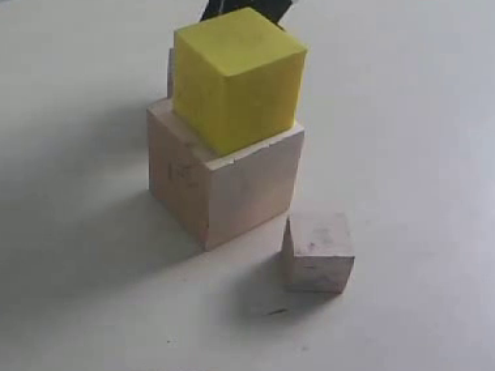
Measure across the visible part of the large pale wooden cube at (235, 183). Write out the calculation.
Actual size ≈ 10.9 cm
Edges: (149, 167), (291, 194)
Size in pixels = √((291 − 149)² + (194 − 167)²) = 145 px
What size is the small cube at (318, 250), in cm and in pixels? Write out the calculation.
Actual size ≈ 5.3 cm
Edges: (318, 214), (318, 291)
Size in pixels = 291 − 214 = 77 px
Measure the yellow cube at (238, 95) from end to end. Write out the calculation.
Actual size ≈ 9.0 cm
Edges: (237, 150), (241, 10)
Size in pixels = √((241 − 237)² + (150 − 10)²) = 140 px
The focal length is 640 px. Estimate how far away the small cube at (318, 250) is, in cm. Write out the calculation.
Distance from the camera = focal length × actual size ÷ size in pixels = 640 × 5.3 ÷ 77 = 44.1 cm
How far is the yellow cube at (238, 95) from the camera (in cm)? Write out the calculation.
Distance from the camera = focal length × actual size ÷ size in pixels = 640 × 9.0 ÷ 140 = 41.1 cm
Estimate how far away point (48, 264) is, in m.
0.46
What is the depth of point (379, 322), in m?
0.43
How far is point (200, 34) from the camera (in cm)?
39.9
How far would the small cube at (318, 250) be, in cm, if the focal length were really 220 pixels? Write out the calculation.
Distance from the camera = focal length × actual size ÷ size in pixels = 220 × 5.3 ÷ 77 = 15.1 cm
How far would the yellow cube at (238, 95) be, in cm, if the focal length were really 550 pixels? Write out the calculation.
Distance from the camera = focal length × actual size ÷ size in pixels = 550 × 9.0 ÷ 140 = 35.4 cm
